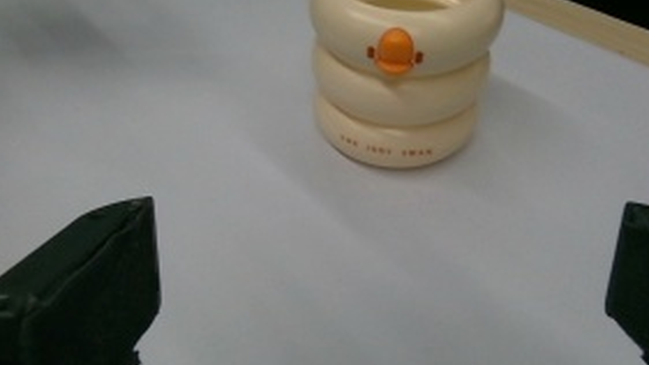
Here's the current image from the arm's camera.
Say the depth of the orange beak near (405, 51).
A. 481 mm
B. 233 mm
B
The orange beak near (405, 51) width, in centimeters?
1.8 cm
